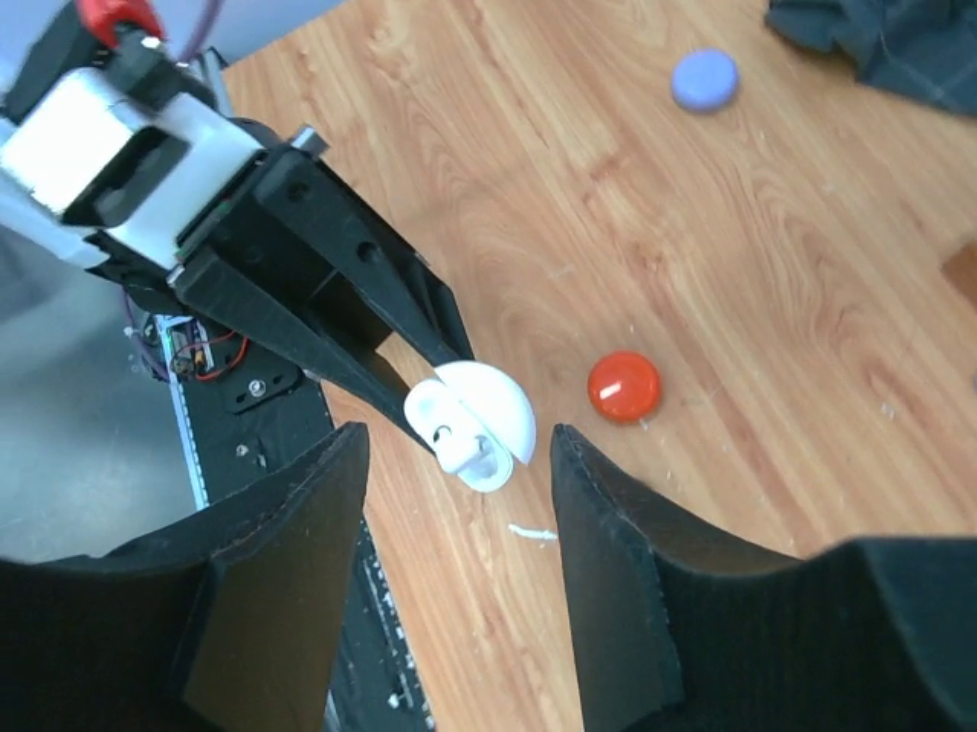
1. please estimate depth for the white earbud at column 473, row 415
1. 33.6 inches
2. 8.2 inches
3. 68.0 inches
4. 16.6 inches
2. 8.2 inches
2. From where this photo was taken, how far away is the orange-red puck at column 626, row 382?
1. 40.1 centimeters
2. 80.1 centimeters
1. 40.1 centimeters
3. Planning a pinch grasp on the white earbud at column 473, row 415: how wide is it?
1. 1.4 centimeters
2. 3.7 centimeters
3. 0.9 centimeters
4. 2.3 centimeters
2. 3.7 centimeters
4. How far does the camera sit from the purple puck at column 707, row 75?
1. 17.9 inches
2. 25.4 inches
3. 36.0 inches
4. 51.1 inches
1. 17.9 inches
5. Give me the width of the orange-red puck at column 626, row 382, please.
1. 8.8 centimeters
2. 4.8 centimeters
2. 4.8 centimeters
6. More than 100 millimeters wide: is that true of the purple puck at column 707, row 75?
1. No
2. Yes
1. No
